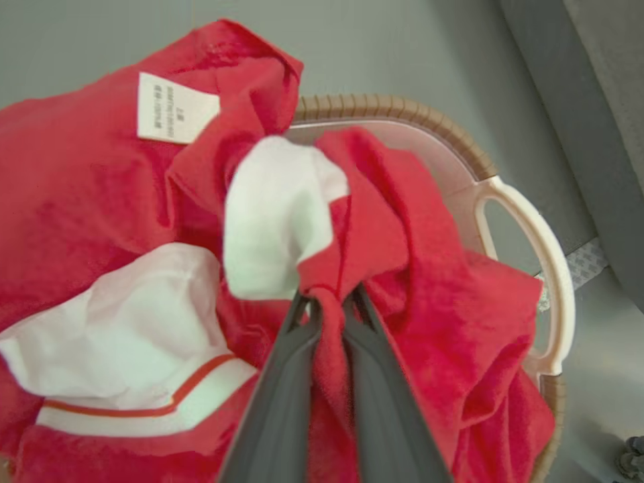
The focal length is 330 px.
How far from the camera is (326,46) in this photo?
32.7 cm

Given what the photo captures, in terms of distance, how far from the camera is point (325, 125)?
0.543 feet

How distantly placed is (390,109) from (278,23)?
0.734 feet

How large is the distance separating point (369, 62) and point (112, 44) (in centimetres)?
23.3

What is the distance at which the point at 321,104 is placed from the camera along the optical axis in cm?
16.1

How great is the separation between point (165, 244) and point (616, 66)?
1.098 feet

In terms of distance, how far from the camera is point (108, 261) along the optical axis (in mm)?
143

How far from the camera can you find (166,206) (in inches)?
5.62

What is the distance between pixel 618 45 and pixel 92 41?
415 mm

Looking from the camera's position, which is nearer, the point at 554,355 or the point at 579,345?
the point at 554,355

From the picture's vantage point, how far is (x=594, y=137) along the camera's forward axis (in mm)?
275

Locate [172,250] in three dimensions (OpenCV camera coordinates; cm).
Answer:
(-6.3, 0.4, 13.8)

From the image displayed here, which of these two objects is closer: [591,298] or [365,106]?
[365,106]

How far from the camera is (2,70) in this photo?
0.251 metres

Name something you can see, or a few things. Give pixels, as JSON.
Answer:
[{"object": "jersey", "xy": [28, 202]}]

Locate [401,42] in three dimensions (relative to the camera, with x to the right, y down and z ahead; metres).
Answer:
(0.082, -0.206, 0.342)

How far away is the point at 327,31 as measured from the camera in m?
0.331
